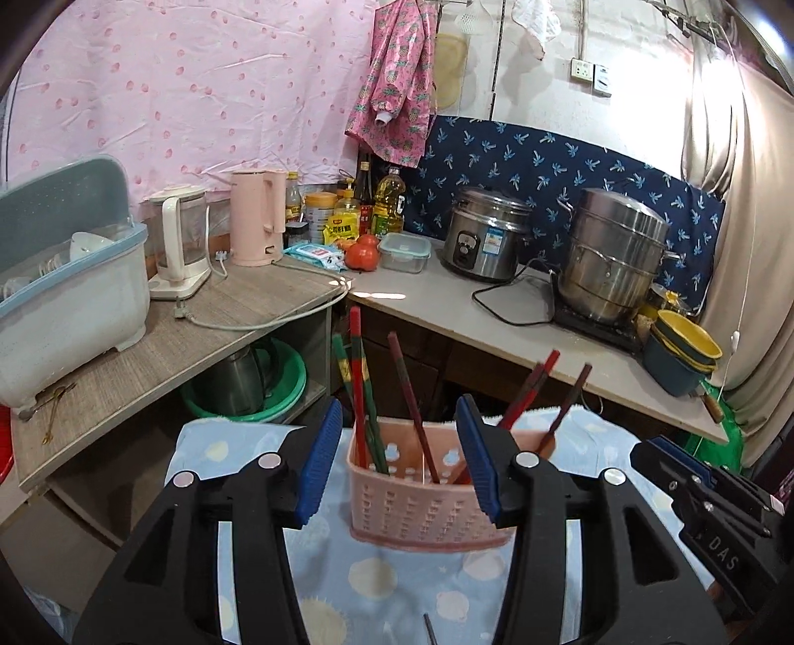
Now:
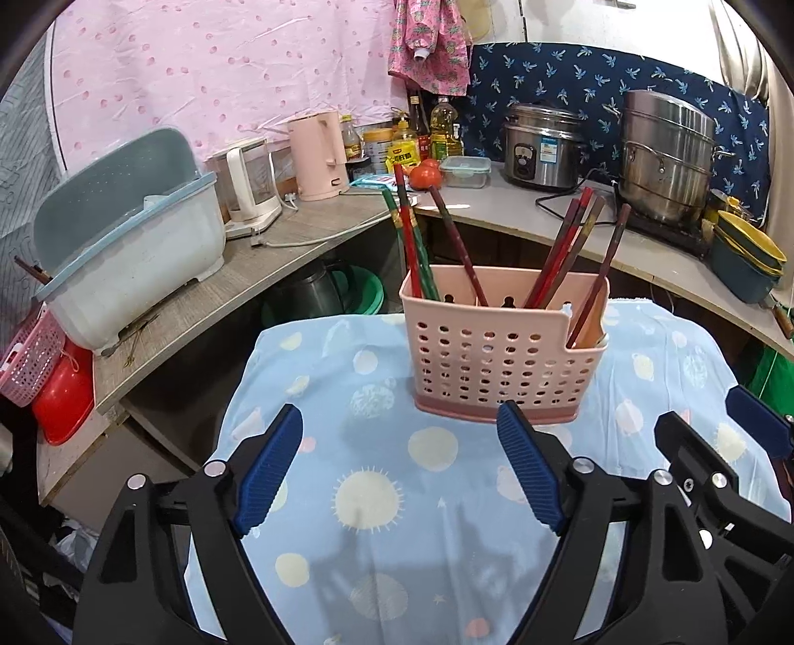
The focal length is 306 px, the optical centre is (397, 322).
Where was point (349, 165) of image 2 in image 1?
[286, 230]
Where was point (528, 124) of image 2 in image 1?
[476, 212]
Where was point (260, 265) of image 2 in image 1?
[183, 348]
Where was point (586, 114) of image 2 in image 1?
[535, 202]
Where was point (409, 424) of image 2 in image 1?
[347, 555]
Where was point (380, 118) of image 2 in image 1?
[326, 179]
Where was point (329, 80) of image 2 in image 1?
[284, 130]
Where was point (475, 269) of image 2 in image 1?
[424, 426]
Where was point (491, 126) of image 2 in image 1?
[435, 202]
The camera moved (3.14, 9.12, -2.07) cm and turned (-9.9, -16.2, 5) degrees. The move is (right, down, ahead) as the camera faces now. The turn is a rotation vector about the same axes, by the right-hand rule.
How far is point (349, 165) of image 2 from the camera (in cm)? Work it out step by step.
Same point in image 1: (286, 230)
Lens distortion: too large to triangulate
Estimated depth ≈ 87.6 cm
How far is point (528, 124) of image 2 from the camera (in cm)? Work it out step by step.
Same point in image 1: (476, 212)
Lens distortion: too large to triangulate
Estimated depth ≈ 67.2 cm
